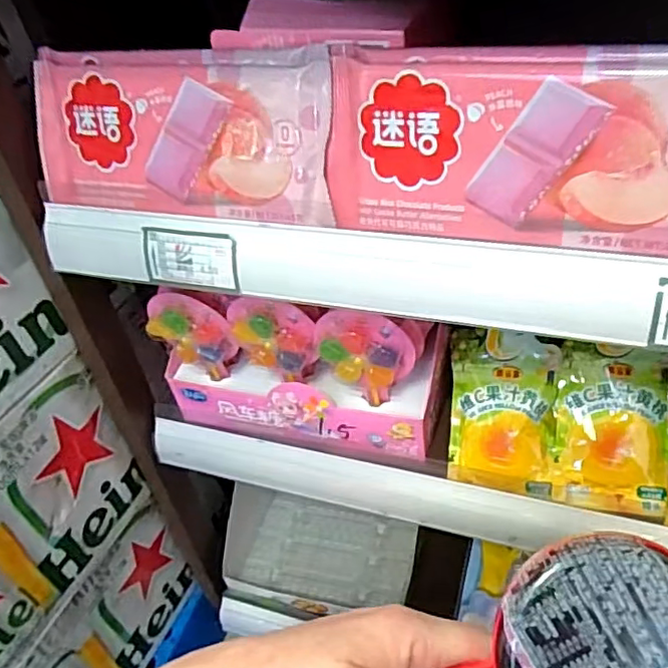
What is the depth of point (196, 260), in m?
0.352
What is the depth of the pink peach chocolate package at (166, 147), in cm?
34.3
